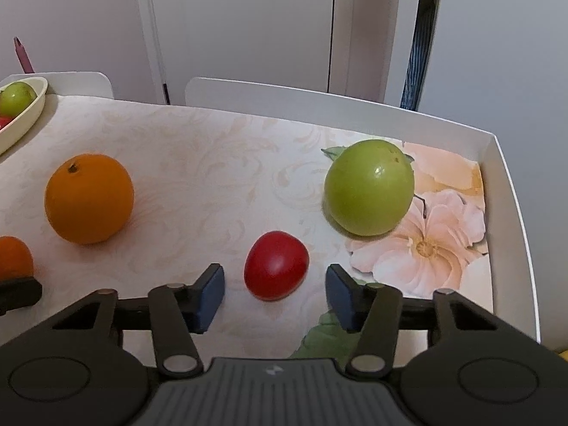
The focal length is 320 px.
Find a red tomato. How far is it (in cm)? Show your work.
Position in the image: (276, 265)
Edges: (259, 300), (291, 235)
Span in pixels = sqrt((291 - 259)**2 + (300 - 235)**2) = 72 px
Real span ~ 3.6 cm
Distance = focal length * real span / span in pixels = 320 * 3.6 / 72 = 16.0 cm
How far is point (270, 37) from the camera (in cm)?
107.1
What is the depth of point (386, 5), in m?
0.848
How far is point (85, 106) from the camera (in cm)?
31.8
